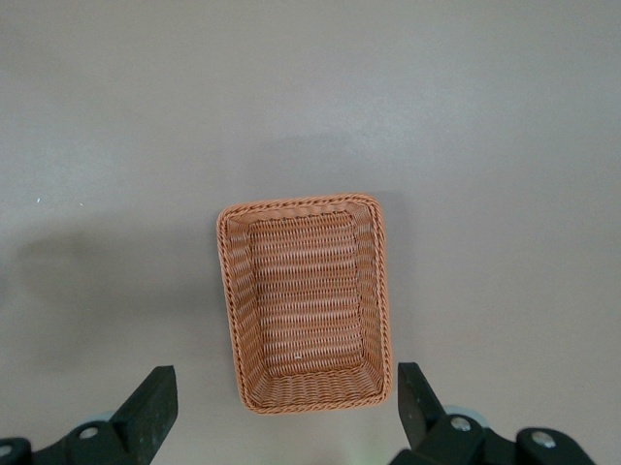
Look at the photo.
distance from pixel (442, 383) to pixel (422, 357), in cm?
6.0 cm.

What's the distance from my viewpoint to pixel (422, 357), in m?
0.633 m.

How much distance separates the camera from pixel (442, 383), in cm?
64.0 cm.

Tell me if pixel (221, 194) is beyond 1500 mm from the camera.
No.

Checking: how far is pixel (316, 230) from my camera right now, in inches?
23.5 in.

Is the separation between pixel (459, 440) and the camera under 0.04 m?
No.

